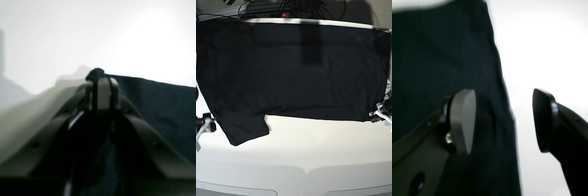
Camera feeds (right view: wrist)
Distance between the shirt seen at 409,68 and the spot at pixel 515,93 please 15.0 cm
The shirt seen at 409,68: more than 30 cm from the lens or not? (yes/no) No
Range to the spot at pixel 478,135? 21.2 cm
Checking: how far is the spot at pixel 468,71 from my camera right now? 21.6 cm
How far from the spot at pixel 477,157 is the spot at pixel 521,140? 6.6 cm
